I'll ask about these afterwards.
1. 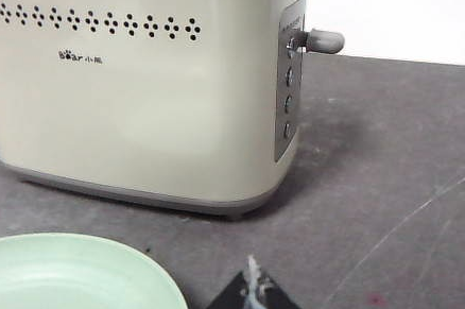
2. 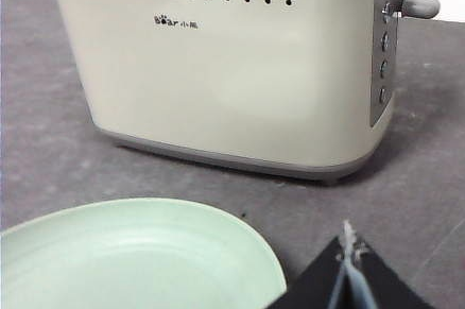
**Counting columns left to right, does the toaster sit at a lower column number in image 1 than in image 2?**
yes

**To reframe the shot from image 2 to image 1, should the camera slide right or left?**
right

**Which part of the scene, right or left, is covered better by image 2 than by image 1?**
left

